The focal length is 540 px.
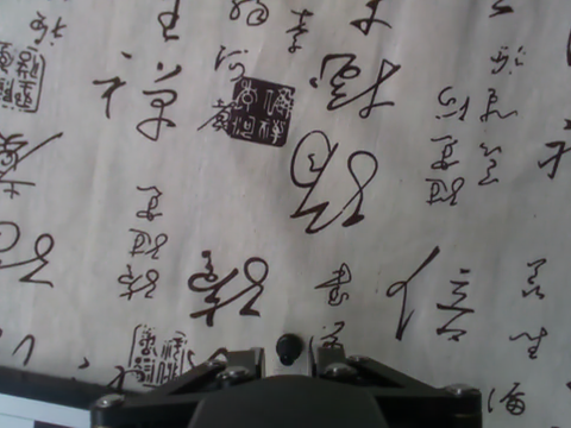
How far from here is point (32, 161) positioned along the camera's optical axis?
270 millimetres

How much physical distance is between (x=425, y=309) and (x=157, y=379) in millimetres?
141

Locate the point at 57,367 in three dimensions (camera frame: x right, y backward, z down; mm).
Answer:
(-116, -278, 78)

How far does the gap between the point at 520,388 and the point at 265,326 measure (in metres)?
0.133

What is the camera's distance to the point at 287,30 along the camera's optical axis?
261mm

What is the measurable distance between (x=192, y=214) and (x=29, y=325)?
10.0 centimetres

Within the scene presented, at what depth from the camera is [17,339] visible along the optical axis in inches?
10.94

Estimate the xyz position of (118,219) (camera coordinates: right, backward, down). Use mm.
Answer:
(-84, -271, 3)

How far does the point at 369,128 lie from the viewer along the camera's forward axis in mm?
264

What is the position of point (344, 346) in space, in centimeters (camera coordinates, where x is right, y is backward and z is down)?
(3.0, -27.3, 6.7)

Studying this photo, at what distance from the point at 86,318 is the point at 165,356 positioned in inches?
1.76

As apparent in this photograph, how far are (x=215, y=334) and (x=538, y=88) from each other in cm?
20.1

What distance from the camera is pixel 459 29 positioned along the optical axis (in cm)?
25.9

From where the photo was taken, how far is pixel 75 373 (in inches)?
10.97

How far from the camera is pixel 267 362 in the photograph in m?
0.275

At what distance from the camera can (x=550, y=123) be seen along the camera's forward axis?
10.27 inches

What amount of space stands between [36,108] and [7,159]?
0.029 m

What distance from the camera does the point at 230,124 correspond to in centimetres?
26.5
